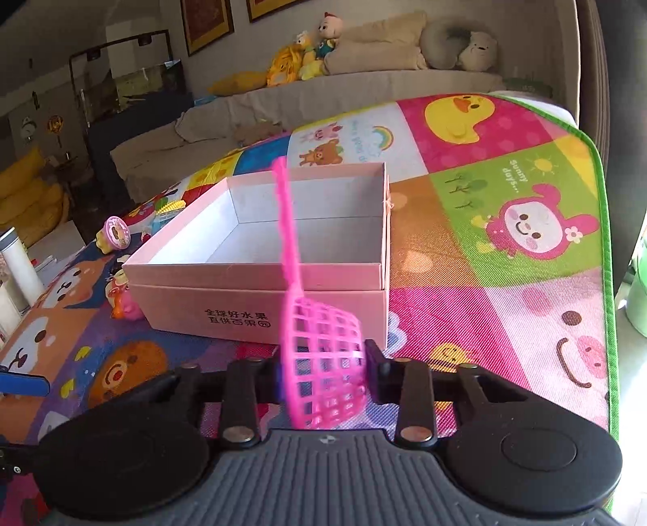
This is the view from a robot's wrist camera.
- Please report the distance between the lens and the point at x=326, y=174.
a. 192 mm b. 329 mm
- b
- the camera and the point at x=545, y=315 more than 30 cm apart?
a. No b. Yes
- a
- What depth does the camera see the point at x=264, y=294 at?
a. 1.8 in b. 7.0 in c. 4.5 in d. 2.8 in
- b
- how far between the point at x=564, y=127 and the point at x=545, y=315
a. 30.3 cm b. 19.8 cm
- a
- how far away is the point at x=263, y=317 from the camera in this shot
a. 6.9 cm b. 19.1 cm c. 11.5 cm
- b
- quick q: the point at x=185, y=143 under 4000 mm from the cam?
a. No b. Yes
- b
